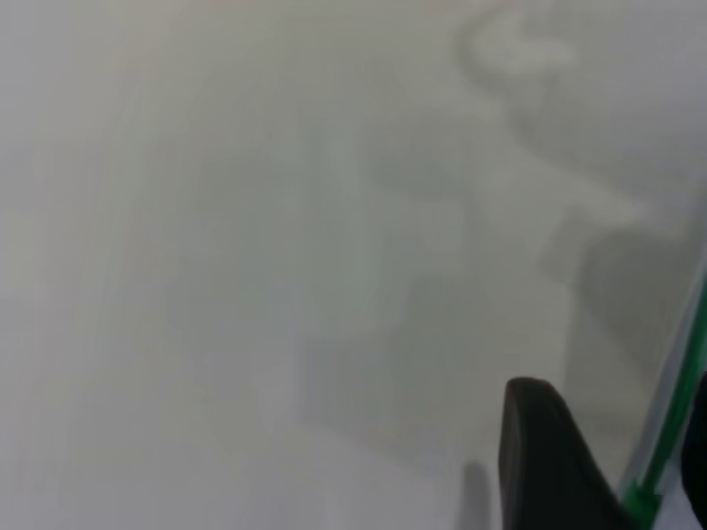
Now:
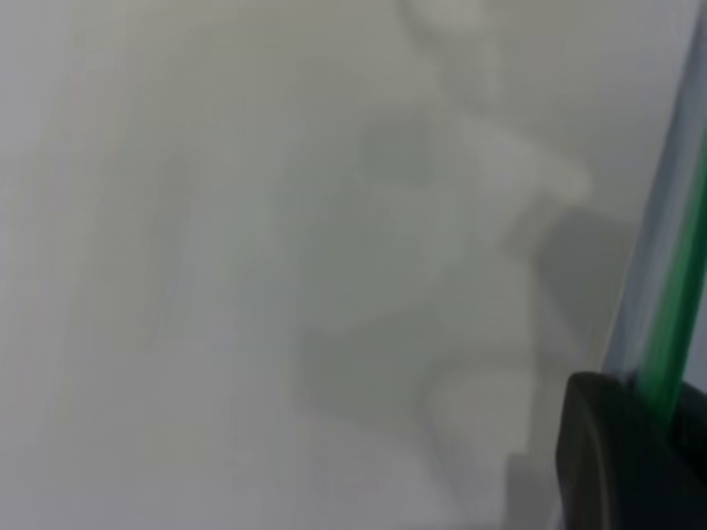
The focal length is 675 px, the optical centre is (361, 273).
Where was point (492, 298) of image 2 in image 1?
[508, 311]
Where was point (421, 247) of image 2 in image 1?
[439, 259]
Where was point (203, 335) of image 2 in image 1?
[220, 335]
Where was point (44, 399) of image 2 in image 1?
[59, 391]
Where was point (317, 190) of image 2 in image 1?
[338, 198]
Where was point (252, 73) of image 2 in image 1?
[278, 83]
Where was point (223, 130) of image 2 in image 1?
[248, 137]
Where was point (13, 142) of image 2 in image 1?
[40, 139]
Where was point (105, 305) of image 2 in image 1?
[124, 301]
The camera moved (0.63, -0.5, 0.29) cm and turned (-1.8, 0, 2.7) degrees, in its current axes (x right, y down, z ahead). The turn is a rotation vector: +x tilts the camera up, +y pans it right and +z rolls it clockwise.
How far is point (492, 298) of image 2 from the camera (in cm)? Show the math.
Same point in image 1: (508, 311)
Lens distortion: small
Corrected for the turn = (508, 311) rotated by (1.8, 0, -2.7) degrees = (509, 283)
Parallax in x = 509 - 492 = 17 px
Pixels from centre = 509 - 361 = 148 px
Depth = (focal length · move right - pixels from centre · move ahead) / parallax = (675 · 0.63 - 148 · 0.29) / 17 = (425.25 - 42.92) / 17 = 382.33 / 17 = 22.5 cm
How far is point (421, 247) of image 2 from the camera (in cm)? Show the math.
Same point in image 1: (439, 259)
Lens distortion: small
Corrected for the turn = (439, 259) rotated by (1.8, 0, -2.7) degrees = (438, 234)
Parallax in x = 438 - 421 = 17 px
Pixels from centre = 438 - 361 = 77 px
Depth = (focal length · move right - pixels from centre · move ahead) / parallax = (675 · 0.63 - 77 · 0.29) / 17 = (425.25 - 22.33) / 17 = 402.92 / 17 = 23.7 cm
